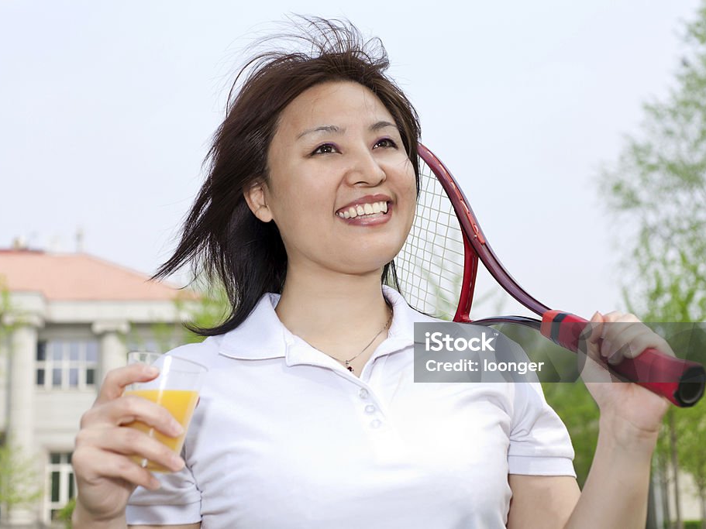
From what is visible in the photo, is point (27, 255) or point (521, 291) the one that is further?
point (27, 255)

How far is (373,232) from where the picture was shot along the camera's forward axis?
231cm

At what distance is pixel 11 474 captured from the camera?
23380mm

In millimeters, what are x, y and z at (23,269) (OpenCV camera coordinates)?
(-11501, 189, 34091)

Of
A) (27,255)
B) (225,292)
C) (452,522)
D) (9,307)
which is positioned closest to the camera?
(452,522)

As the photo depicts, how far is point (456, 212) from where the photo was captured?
2881 millimetres

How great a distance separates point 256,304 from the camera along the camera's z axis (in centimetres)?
262

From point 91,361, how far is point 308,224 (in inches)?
1230

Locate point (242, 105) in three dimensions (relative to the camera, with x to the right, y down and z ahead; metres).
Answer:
(-0.28, -0.41, 2.53)

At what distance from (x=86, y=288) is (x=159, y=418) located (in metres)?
32.6

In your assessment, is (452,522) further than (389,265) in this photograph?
No

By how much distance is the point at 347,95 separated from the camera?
247 cm

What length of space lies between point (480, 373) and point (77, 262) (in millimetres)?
34127

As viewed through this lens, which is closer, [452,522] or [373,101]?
[452,522]

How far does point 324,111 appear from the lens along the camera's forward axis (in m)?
2.41

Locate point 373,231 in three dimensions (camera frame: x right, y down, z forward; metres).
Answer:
(0.05, -0.08, 2.31)

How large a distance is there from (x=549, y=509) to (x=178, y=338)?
63.0ft

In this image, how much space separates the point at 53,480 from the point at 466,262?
3109cm

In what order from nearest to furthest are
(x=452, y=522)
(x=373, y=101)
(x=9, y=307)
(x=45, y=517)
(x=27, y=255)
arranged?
(x=452, y=522) < (x=373, y=101) < (x=9, y=307) < (x=45, y=517) < (x=27, y=255)

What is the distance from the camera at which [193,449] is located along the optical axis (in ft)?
7.21

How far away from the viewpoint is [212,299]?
1532 centimetres

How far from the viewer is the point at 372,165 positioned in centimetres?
231

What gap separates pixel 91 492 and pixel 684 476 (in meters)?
28.4
